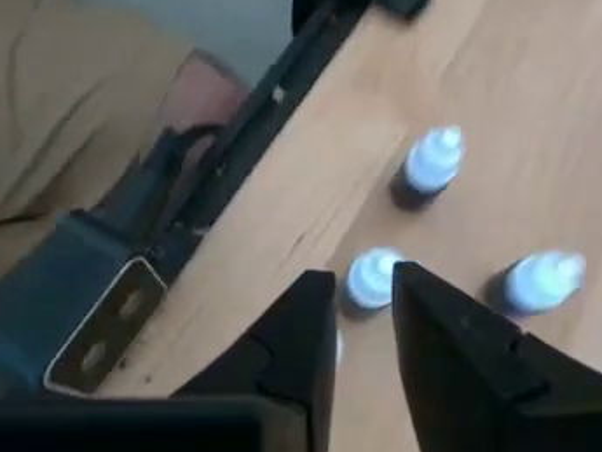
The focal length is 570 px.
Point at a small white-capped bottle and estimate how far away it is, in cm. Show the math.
Pixel: (433, 163)
Edges: (410, 149), (447, 186)
Size in pixels = √((447 - 410)² + (186 - 149)²) = 52 px
Actual size ≈ 1.8 cm
Distance = focal length · actual size / size in pixels = 570 · 1.8 / 52 = 19.7 cm
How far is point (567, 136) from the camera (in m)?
0.235
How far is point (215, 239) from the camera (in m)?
0.206
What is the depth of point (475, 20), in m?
0.254
